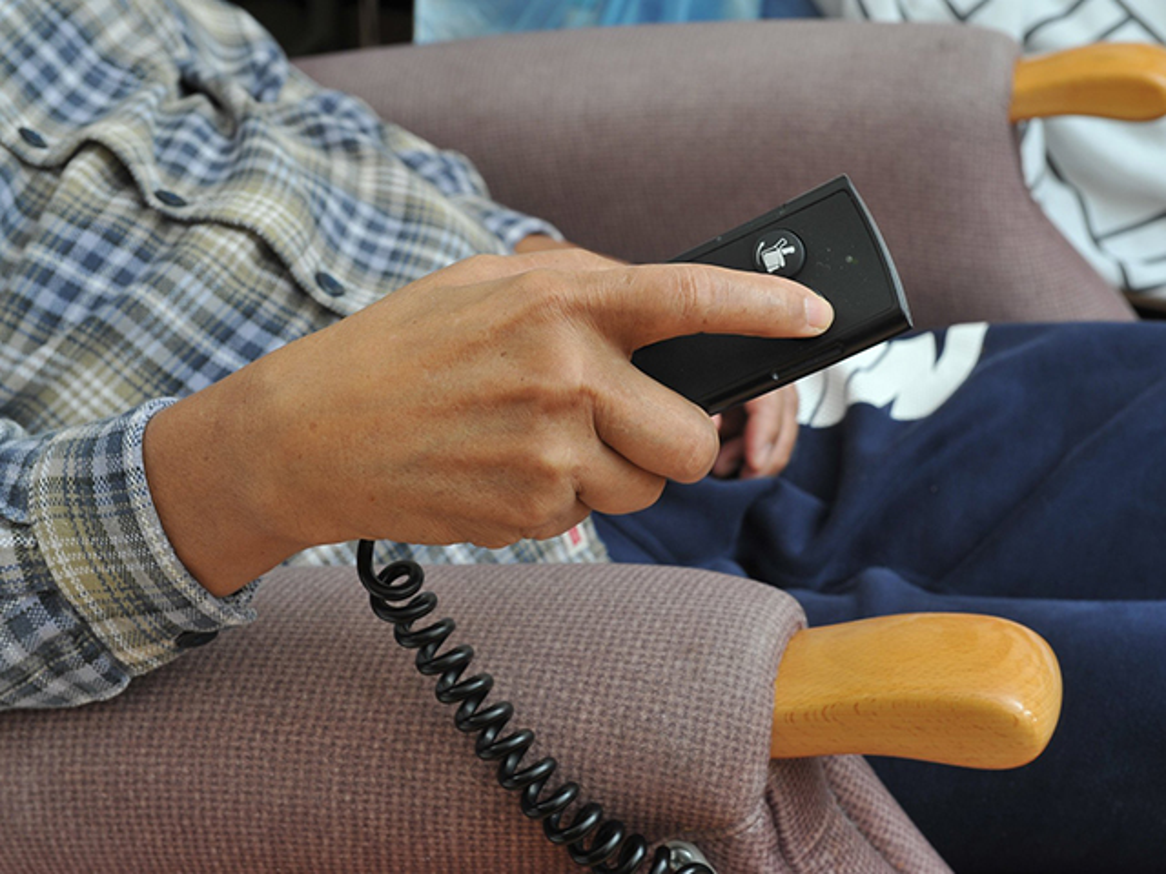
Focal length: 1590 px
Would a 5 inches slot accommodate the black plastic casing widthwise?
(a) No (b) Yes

(b) Yes

